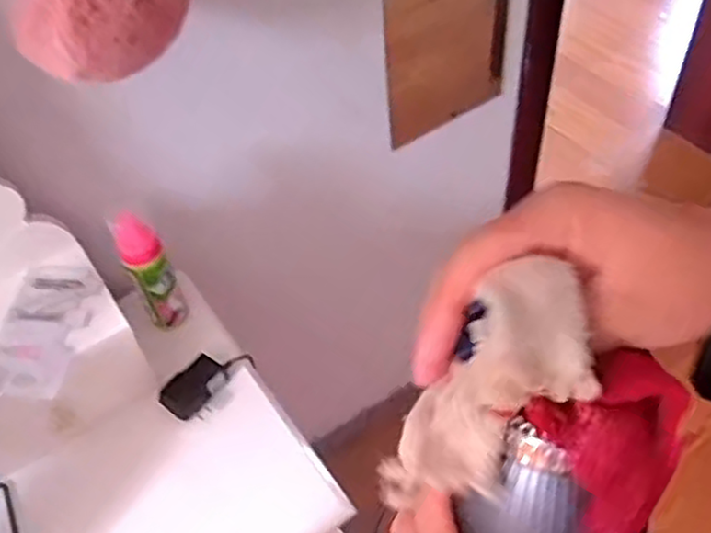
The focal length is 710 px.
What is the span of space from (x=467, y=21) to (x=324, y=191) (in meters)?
0.947

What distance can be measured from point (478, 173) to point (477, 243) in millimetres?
747

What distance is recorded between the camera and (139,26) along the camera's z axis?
1.712ft

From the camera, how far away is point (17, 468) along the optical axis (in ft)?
2.322

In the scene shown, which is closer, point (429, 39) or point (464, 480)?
point (464, 480)

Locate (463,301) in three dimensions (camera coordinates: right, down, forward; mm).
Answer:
(41, 13, 272)

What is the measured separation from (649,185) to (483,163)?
2.279 ft

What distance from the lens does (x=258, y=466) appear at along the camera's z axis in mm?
710

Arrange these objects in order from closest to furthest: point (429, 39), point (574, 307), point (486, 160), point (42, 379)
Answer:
point (574, 307) → point (42, 379) → point (486, 160) → point (429, 39)

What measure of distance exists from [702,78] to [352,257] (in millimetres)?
837

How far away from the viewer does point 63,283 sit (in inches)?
27.56

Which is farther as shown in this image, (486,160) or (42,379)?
(486,160)

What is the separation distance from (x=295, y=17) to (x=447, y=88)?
1036mm

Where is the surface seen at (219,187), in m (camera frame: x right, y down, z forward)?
(-0.164, -0.096, 0.861)

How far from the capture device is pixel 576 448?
0.251 meters

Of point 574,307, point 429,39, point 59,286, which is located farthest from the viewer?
point 429,39

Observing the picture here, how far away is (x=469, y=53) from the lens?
172.0cm

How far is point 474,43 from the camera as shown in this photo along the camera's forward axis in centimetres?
171.1

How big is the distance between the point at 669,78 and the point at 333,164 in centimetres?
101.4

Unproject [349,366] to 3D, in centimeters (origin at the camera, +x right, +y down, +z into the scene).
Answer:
(-0.8, 14.2, 101.7)

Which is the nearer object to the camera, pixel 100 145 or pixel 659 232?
pixel 659 232

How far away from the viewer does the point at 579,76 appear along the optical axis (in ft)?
5.197

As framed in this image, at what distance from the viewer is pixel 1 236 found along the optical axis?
0.679m
